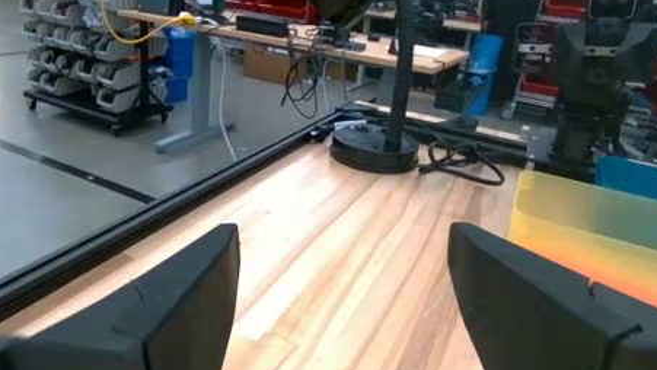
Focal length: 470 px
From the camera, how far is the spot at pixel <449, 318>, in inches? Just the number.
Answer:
14.9
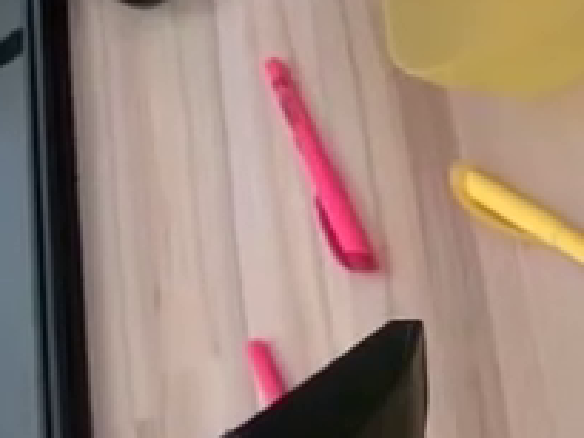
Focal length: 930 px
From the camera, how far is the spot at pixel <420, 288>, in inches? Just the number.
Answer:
16.4
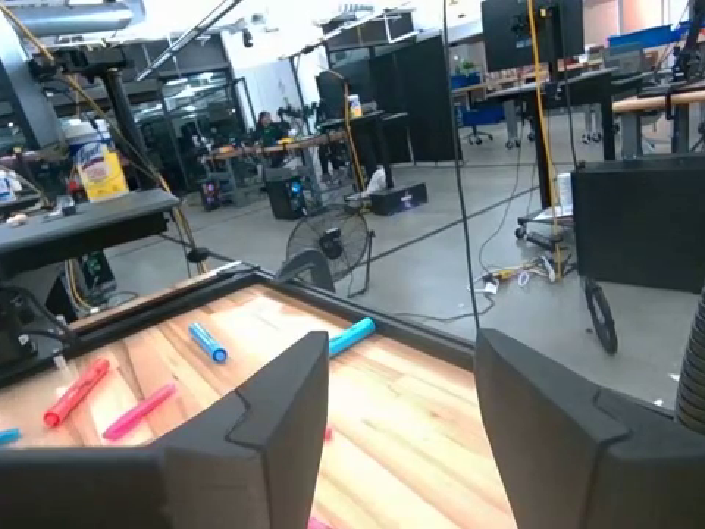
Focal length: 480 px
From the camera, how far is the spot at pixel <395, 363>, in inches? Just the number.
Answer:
18.8
